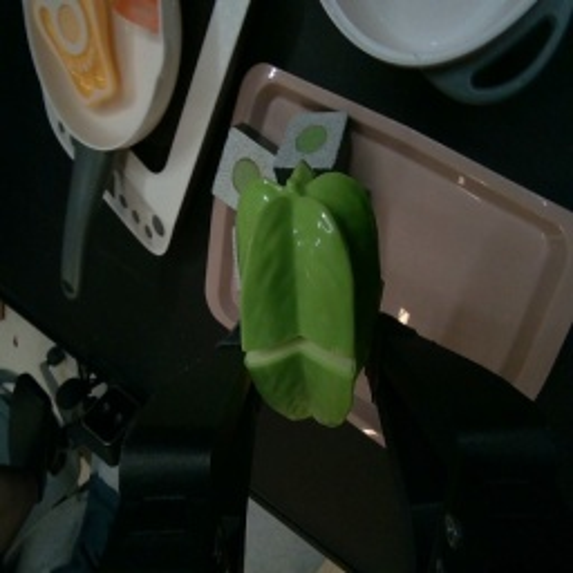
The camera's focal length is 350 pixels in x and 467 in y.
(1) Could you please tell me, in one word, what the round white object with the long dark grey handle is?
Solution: Pan
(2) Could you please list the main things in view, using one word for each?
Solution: Starfruit, tray, pan, pot, blocks, gripper, table
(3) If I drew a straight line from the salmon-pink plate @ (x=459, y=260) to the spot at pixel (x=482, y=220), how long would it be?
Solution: Looks like 2.1 cm.
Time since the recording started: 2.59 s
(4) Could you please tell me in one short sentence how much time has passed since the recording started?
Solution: It has been 2.59 seconds since the recording started.
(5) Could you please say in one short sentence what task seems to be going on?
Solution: A gripper seems to be picking up or placing a green toy fruit at a pink tray.
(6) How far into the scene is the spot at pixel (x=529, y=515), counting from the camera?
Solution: Somewhere near 6.7 cm.
